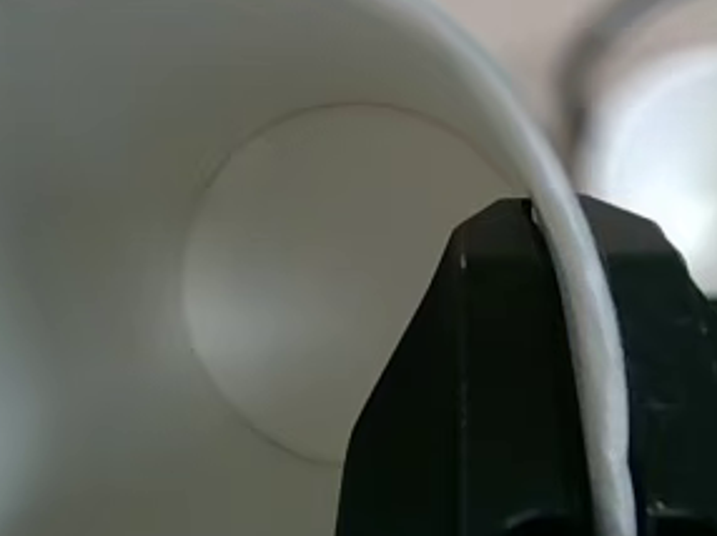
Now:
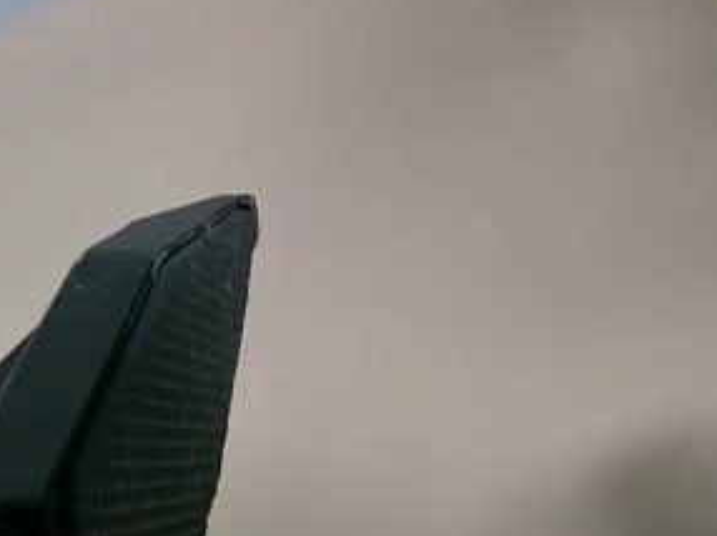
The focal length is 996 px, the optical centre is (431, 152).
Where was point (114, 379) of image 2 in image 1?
on the gripper
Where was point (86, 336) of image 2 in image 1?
on the gripper
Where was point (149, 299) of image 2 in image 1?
on the gripper
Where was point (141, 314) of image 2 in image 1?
on the gripper
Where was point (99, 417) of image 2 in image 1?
on the gripper
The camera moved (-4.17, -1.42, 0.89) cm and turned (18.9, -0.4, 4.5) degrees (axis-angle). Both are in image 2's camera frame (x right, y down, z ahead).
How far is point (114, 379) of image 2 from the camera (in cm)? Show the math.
Match in image 1: it moves with the camera, so can't triangulate
Depth by eye: about 6.5 cm
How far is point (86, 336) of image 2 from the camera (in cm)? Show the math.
Match in image 1: it moves with the camera, so can't triangulate
Depth by eye: about 6.9 cm
